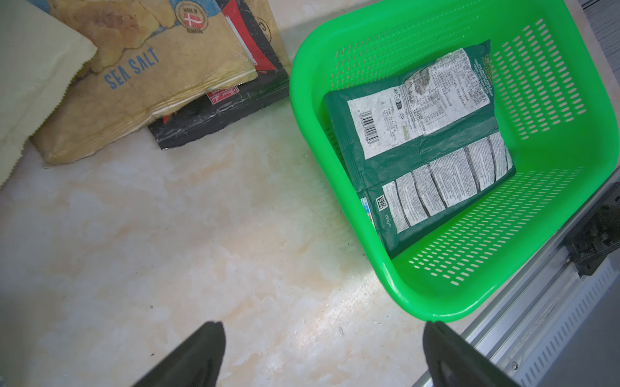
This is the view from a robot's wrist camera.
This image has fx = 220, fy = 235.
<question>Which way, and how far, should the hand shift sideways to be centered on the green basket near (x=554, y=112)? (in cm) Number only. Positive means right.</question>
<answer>+32.3</answer>
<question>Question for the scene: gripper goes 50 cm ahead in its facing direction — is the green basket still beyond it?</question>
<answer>no</answer>
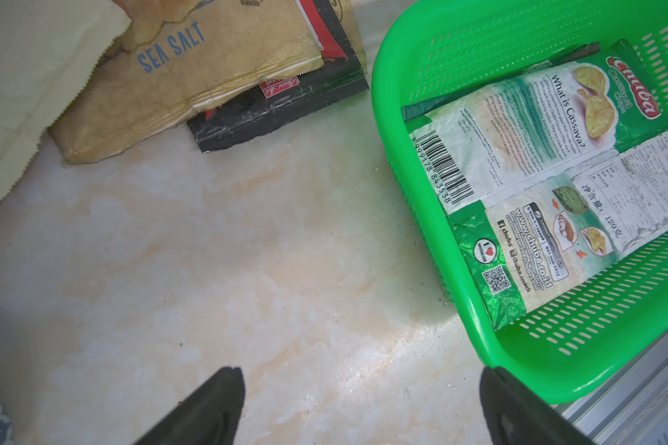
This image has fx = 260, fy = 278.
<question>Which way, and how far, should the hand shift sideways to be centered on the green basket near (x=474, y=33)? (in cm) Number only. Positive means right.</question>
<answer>+8.7</answer>
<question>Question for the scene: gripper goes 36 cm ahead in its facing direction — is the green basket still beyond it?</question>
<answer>no</answer>
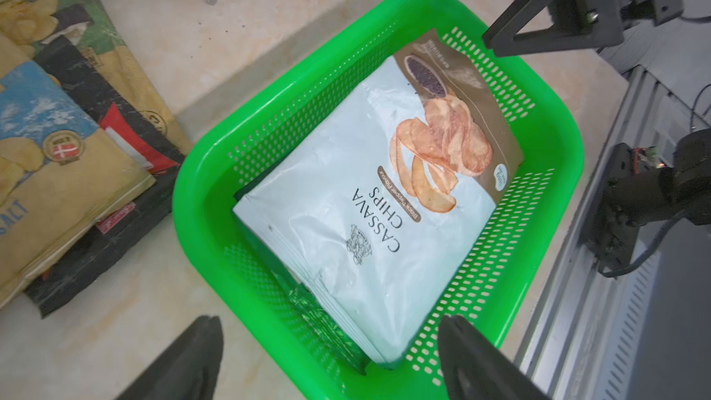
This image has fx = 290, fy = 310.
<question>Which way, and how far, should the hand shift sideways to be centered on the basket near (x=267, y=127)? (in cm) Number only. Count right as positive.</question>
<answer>-4.6</answer>
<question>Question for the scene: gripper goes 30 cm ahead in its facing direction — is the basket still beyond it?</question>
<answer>no</answer>
